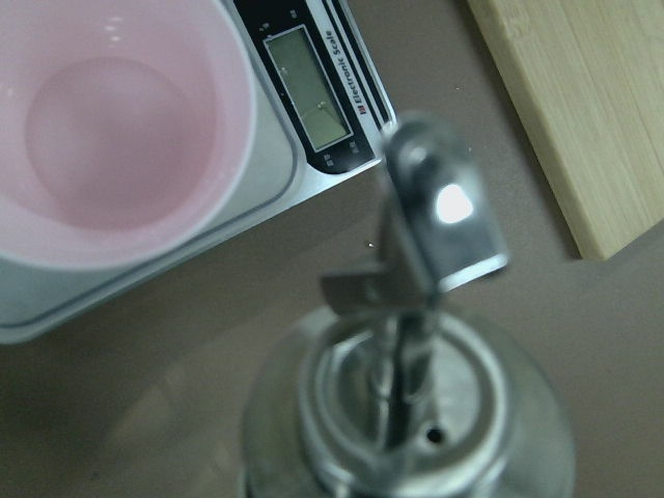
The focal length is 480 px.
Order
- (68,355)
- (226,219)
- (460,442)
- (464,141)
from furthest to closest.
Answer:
(464,141)
(68,355)
(226,219)
(460,442)

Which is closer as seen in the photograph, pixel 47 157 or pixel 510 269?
pixel 47 157

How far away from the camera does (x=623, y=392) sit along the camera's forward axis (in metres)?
0.309

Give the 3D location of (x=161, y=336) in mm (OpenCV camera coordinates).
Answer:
(-82, 42, 228)

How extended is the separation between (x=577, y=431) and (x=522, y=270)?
0.112 meters

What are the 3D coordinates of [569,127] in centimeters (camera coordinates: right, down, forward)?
(13.1, -6.7, 26.7)

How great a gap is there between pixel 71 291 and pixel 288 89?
0.124 metres

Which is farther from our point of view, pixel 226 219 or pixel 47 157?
pixel 226 219

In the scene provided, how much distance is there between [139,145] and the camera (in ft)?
0.577

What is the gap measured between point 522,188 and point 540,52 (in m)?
0.074

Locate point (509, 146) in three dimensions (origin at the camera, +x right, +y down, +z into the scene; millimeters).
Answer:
(101, -58, 275)

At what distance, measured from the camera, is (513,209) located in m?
0.278

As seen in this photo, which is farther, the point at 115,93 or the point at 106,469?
the point at 106,469

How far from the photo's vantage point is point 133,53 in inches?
6.26

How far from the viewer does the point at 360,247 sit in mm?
254

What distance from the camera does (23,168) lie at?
15.2 centimetres

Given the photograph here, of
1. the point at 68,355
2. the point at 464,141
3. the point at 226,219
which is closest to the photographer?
the point at 226,219

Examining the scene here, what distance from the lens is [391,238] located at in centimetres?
13.0

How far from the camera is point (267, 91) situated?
0.653 feet

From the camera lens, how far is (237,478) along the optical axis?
0.795 ft

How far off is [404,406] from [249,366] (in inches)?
4.56

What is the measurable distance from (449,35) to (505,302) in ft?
0.503

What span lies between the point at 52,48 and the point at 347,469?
0.505 ft
